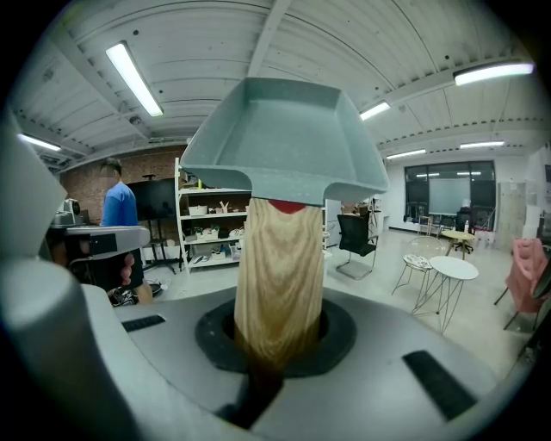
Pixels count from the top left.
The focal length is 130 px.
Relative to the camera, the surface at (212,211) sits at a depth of 2.3 m.
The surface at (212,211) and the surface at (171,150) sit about 1.8 m from each other.
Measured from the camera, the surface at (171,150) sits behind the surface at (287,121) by 2.1 m.
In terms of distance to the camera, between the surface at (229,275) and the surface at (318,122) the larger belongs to the surface at (229,275).
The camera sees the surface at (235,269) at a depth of 2.3 m.
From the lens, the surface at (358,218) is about 1.7 m away.
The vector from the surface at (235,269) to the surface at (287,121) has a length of 2.6 m.
